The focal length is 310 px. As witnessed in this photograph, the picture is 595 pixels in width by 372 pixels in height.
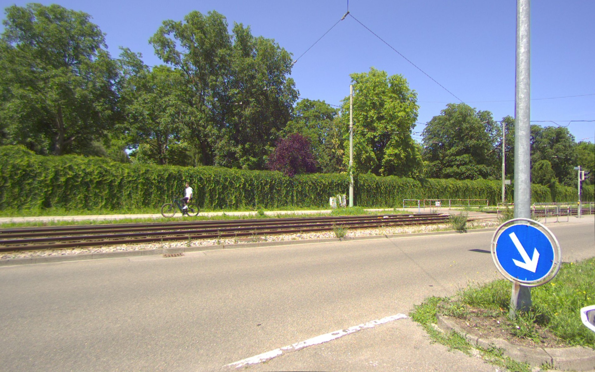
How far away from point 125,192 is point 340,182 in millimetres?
16250

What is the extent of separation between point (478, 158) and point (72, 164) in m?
45.6

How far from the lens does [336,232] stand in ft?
32.7

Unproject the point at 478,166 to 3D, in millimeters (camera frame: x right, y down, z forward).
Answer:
(24796, -2936, 42473)

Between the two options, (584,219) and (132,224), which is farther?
(584,219)

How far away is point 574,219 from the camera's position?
17889 millimetres

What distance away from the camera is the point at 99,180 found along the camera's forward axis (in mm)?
17395

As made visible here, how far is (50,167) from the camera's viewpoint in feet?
53.3

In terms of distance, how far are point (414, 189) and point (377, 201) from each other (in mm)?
5391

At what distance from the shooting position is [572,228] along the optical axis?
1334 centimetres

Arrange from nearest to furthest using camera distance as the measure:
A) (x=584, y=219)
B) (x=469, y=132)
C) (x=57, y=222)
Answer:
1. (x=57, y=222)
2. (x=584, y=219)
3. (x=469, y=132)

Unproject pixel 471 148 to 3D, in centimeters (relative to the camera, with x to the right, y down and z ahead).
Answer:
(2437, -541, 4342)

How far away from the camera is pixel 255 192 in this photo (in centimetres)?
2241

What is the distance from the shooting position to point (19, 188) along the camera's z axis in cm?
1567

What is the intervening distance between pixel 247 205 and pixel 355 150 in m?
15.4

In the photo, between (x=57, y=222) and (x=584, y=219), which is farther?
(x=584, y=219)

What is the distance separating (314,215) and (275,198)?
6.01 m

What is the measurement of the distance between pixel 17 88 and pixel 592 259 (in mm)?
25828

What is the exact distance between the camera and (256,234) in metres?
10.1

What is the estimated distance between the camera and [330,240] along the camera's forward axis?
370 inches

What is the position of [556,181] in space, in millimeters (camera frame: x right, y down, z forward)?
(46948, -1267, 55742)

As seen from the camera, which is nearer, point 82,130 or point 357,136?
point 82,130

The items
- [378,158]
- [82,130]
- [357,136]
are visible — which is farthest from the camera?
[378,158]
